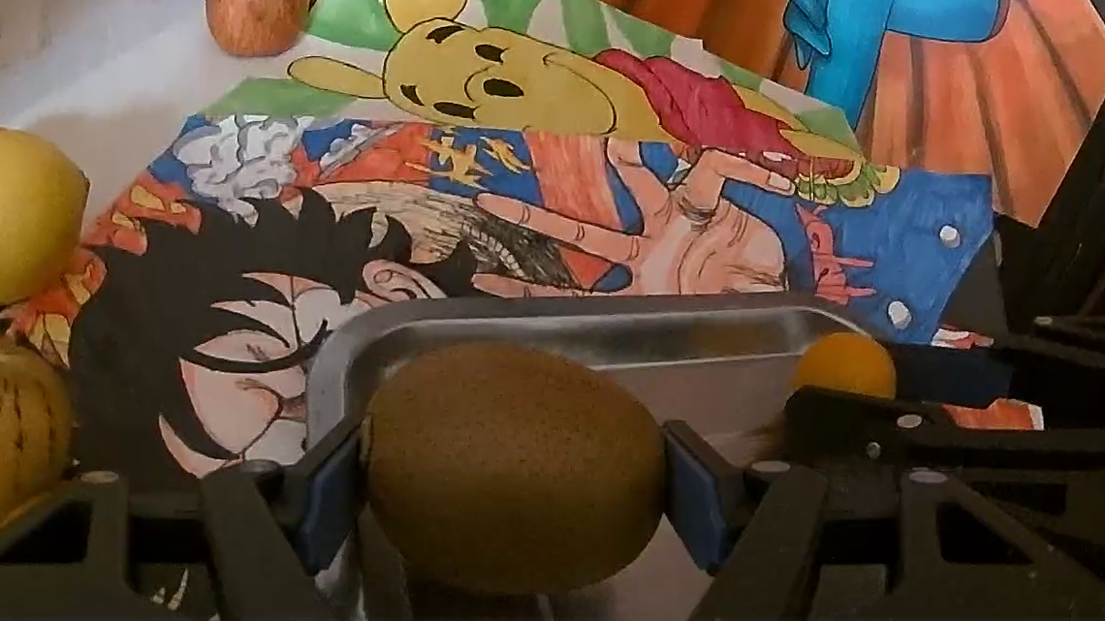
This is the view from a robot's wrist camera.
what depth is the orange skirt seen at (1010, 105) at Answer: Somewhere near 0.642 m.
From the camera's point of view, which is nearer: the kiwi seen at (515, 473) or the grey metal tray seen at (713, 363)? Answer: Closer: the kiwi
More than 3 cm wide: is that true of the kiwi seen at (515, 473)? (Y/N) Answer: Y
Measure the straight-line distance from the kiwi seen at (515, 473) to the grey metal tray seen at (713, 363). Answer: It comes to 0.134 m.
